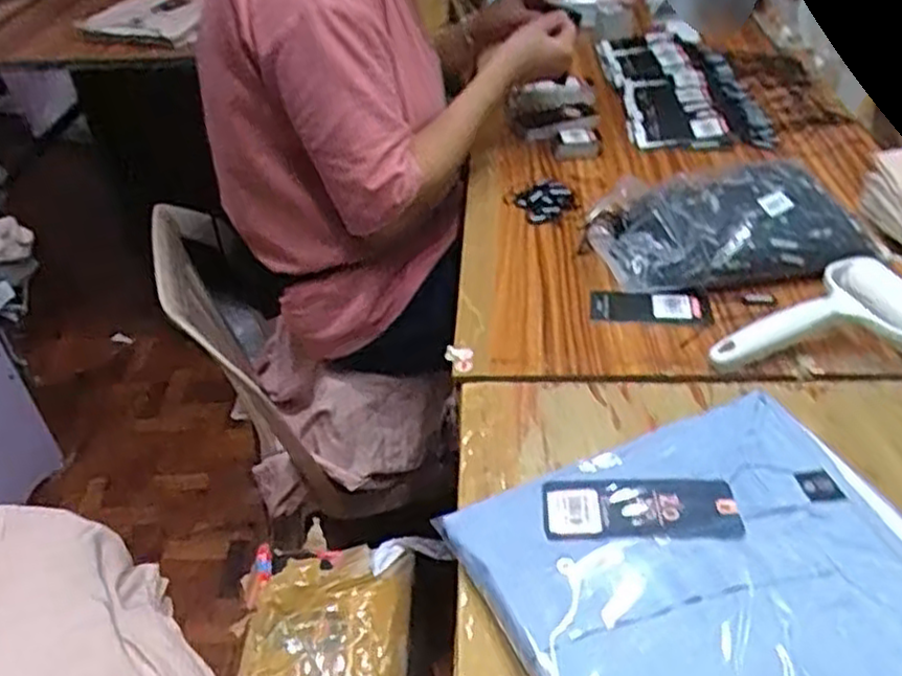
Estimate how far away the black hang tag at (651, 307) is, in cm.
69.7
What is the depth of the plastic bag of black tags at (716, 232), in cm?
74.1
